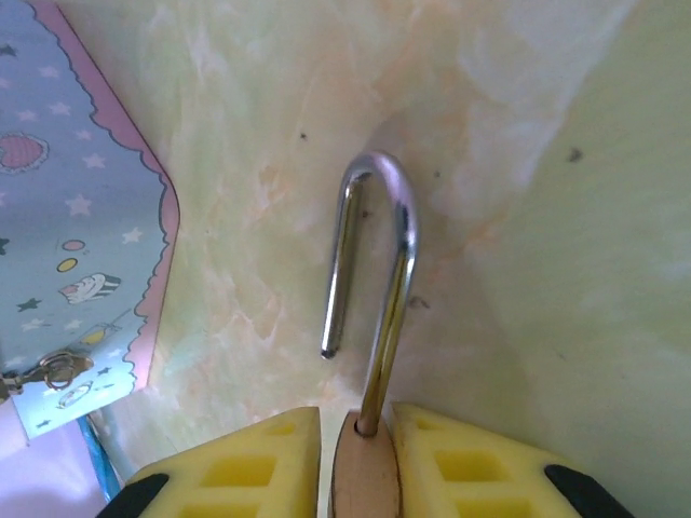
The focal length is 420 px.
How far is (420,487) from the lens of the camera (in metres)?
0.06

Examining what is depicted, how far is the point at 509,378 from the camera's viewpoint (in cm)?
6.9

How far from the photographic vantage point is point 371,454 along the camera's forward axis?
8.0cm

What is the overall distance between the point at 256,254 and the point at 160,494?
6.6cm

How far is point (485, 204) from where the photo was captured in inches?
2.48

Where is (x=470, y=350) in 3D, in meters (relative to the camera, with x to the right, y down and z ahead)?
(0.021, 0.016, 0.073)

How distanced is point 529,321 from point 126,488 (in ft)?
0.21

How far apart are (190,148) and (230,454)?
89mm

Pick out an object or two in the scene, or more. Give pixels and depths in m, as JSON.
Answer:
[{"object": "padlock", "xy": [365, 475], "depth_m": 0.076}, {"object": "blue cartoon tin", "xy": [65, 216], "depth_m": 0.118}, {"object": "silvery shackle", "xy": [390, 324], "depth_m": 0.075}]

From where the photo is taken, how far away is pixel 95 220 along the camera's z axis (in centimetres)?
12.5

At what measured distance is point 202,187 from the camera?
0.413 feet

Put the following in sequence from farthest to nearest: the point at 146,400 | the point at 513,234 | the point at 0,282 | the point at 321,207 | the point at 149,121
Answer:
the point at 146,400, the point at 149,121, the point at 0,282, the point at 321,207, the point at 513,234

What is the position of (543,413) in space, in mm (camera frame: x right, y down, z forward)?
(31, 24, 66)

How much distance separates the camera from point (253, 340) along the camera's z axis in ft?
0.43

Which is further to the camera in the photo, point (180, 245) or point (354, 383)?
point (180, 245)

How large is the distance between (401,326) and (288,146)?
1.80 inches

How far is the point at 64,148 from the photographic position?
0.424 ft

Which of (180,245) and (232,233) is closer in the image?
(232,233)
